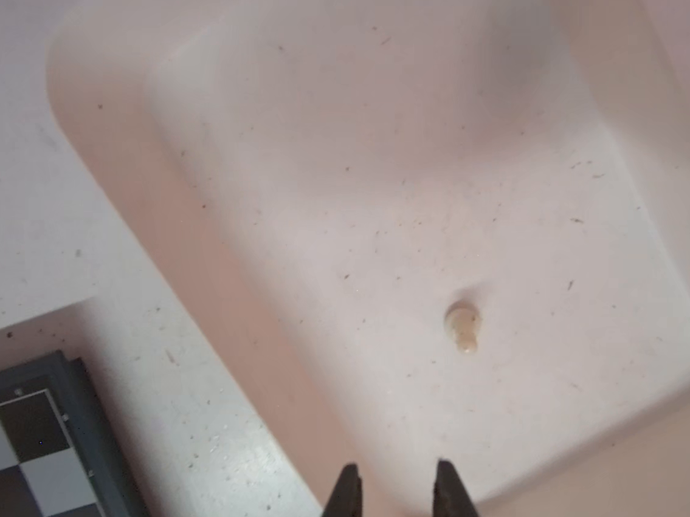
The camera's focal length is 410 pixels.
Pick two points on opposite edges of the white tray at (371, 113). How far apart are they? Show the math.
Actual span: about 18.7 cm
Opposite edges: (204, 332), (679, 93)
Span in the image = sqrt((679 - 204)^2 + (332 - 93)^2) = 532 px
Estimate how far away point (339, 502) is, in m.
0.079
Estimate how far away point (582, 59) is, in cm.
16.7
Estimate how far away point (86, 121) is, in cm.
15.1
